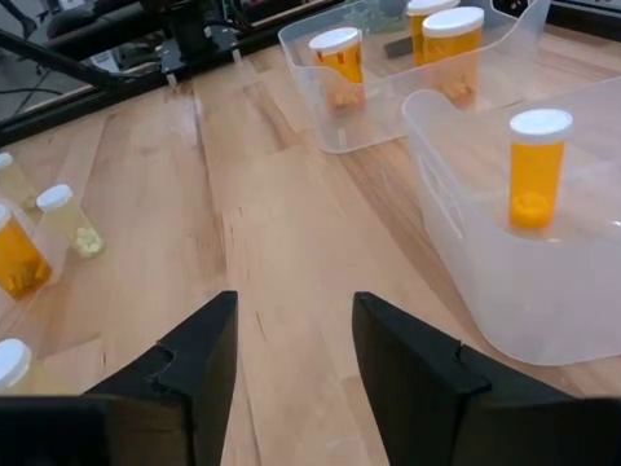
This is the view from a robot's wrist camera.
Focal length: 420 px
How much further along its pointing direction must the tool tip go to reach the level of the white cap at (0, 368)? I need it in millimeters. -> 63 mm more.
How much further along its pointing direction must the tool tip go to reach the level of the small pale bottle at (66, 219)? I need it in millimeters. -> 219 mm more.
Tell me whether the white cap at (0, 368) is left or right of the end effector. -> I'm going with left.
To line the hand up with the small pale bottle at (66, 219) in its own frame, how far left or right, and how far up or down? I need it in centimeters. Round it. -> The sideways and vertical offset from the gripper's axis to the small pale bottle at (66, 219) is 17 cm to the left and 5 cm down.
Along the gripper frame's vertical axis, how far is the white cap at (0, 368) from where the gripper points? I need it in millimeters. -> The TCP, moving up or down in the gripper's own frame to center on the white cap at (0, 368), needs to go 70 mm down.
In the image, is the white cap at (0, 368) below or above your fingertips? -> In the image, the white cap at (0, 368) is below the fingertips.
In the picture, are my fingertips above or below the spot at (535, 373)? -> In the picture, the fingertips are above the spot at (535, 373).
